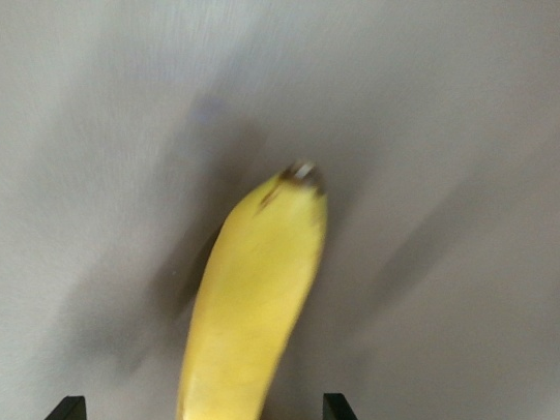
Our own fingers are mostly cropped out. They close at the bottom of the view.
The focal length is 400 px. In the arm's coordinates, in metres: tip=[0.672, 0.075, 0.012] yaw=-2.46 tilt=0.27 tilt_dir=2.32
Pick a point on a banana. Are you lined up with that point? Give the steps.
Banana: at (249, 331)
Going straight down, the gripper lands at: (206, 404)
Error right in the picture ~ 0.017 m
Error up in the picture ~ 0.044 m
Picture right, in the arm's axes = (cos(yaw), sin(yaw)) = (cos(-2.46), sin(-2.46)) = (-0.777, -0.630)
Picture up, in the arm's axes = (-sin(yaw), cos(yaw)) = (0.630, -0.777)
Move = error right * picture right + error up * picture up = 0.017 * (-0.777, -0.630) + 0.044 * (0.630, -0.777) = (0.015, -0.045) m
Goal = tip + move = (0.672, 0.075) + (0.015, -0.045) = (0.687, 0.030) m
Length of the move = sqrt(0.015**2 + (-0.045)**2) = 0.047 m
Lined up (within 0.02 m)? 0.047 >= 0.02, so no
